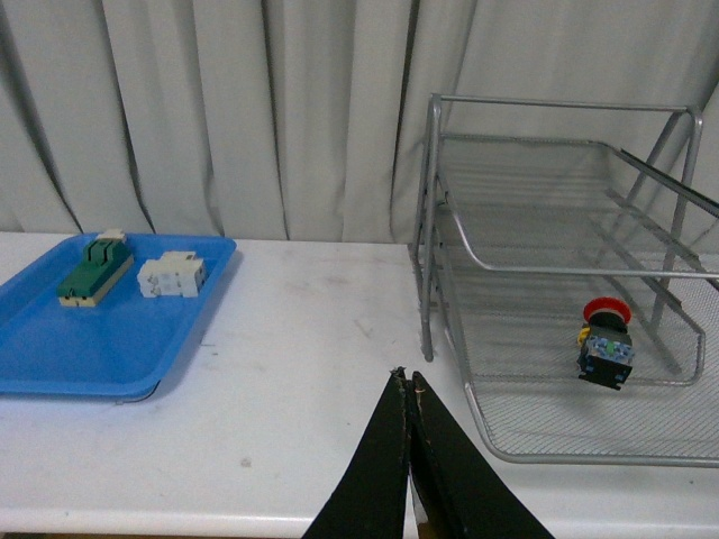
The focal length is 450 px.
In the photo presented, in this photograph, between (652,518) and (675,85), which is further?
(675,85)

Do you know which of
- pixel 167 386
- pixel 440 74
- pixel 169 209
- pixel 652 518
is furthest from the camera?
pixel 169 209

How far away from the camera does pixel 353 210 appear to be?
703mm

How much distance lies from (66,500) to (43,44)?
0.552 metres

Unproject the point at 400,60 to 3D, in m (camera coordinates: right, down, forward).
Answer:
(0.053, -0.276, 0.571)

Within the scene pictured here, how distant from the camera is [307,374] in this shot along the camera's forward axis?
0.487 metres

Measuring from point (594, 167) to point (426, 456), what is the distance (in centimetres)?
68.5

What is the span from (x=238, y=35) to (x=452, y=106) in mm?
289

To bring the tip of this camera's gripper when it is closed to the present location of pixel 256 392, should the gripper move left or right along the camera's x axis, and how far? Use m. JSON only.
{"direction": "left", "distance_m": 0.115}

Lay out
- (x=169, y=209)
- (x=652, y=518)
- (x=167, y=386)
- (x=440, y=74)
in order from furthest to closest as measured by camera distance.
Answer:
(x=169, y=209) → (x=440, y=74) → (x=167, y=386) → (x=652, y=518)

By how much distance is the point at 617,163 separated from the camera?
25.15 inches

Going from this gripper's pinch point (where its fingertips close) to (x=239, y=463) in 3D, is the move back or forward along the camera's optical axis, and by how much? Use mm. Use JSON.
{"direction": "forward", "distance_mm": 287}

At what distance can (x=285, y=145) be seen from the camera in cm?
63.9

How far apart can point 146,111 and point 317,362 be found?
1.389 feet

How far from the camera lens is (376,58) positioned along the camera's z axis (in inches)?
22.28

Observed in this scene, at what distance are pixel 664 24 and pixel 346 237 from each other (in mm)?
505

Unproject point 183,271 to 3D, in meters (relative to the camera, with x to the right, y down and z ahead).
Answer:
(-0.235, -0.007, 0.599)

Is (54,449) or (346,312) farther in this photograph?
(346,312)

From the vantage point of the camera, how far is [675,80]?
58.5 cm

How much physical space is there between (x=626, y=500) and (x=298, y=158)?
0.550m

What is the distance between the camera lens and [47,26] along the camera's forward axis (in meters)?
0.560

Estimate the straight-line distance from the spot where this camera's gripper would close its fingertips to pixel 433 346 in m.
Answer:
0.441

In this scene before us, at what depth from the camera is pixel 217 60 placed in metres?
0.574

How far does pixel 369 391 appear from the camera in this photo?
46.8 centimetres

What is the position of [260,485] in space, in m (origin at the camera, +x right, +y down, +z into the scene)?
(-0.083, 0.175, 0.372)

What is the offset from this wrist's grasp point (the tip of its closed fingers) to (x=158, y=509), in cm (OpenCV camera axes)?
(-16.8, 16.3, 25.0)

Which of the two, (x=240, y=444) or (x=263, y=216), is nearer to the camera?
(x=240, y=444)
